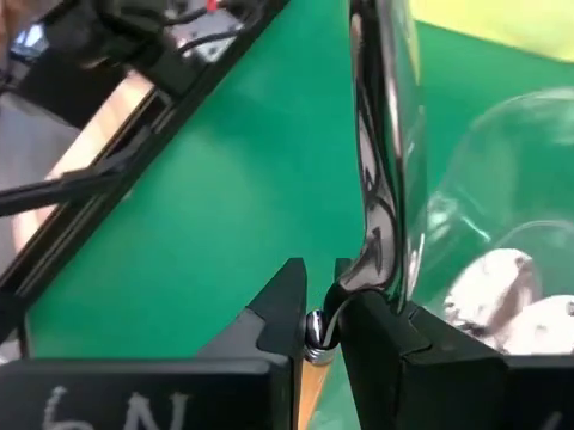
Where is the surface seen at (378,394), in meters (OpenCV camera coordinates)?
(0.018, 0.034, 0.074)

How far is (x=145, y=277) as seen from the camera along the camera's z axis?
1.276 ft

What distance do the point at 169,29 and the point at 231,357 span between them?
391 millimetres

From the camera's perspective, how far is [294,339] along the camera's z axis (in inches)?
2.55

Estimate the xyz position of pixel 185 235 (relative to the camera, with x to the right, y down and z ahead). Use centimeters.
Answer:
(-9.7, 2.0, 37.6)

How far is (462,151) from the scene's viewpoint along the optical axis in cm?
25.4

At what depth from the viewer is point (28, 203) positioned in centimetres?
40.4

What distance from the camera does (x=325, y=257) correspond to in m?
0.285

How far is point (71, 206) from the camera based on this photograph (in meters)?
0.476

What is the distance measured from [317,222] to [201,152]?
6.69 inches

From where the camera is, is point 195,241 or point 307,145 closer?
point 307,145

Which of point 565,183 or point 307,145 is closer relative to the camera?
point 565,183

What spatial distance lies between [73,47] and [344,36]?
0.235m

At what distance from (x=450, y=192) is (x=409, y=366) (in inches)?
8.23

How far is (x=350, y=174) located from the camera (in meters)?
0.296

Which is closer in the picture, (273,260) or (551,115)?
(551,115)

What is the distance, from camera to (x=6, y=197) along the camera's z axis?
0.393 meters
